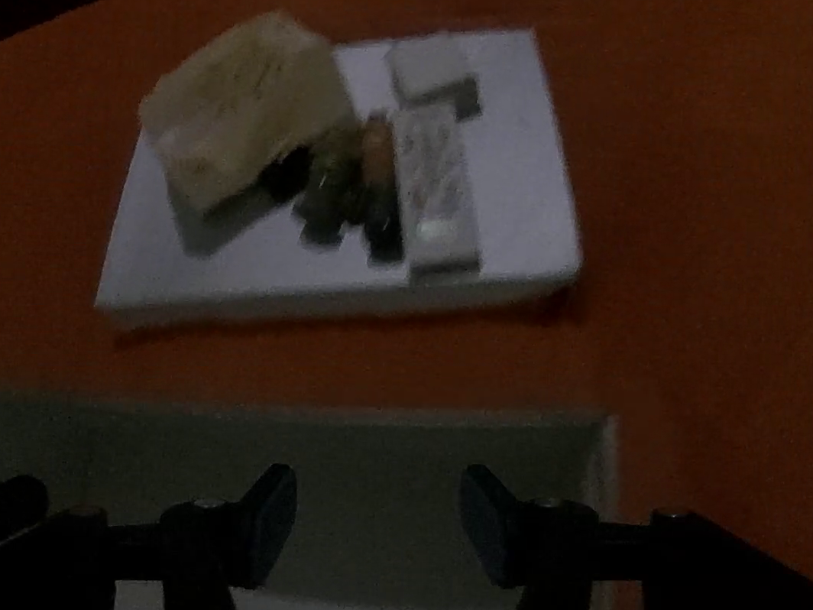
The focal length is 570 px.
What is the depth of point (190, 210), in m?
0.412
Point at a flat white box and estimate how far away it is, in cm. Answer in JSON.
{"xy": [518, 133], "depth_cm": 38.2}
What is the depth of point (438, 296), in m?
0.360
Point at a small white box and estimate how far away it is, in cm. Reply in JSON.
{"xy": [429, 65], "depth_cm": 38.9}
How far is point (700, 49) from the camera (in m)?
0.417
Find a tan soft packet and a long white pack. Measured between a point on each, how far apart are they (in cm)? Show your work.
Tan soft packet: pixel (249, 104), depth ≈ 35.4 cm
Long white pack: pixel (442, 186), depth ≈ 36.0 cm
Difference across the image ≈ 14.3 cm
Depth difference = 36.0 − 35.4 = 0.6 cm
Straight-line distance = √(difference across the image² + depth difference²) = √(14.3² + 0.6²) = 14.3 cm
